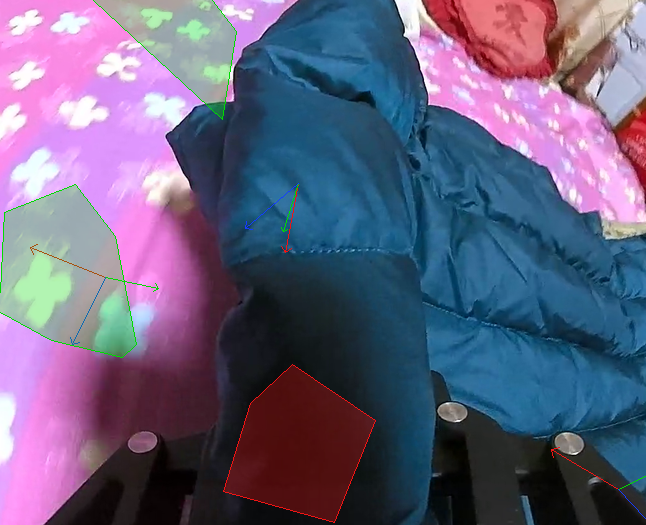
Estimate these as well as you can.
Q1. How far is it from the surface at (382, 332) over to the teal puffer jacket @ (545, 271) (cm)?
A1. 14.6 cm

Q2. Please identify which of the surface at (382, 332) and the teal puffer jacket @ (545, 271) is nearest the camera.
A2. The surface at (382, 332)

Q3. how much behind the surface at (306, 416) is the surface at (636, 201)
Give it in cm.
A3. 59.5 cm

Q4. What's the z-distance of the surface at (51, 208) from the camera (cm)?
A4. 20.4 cm

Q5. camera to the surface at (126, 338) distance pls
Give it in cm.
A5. 19.1 cm

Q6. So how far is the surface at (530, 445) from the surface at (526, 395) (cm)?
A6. 10.6 cm

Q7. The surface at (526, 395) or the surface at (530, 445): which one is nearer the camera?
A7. The surface at (530, 445)

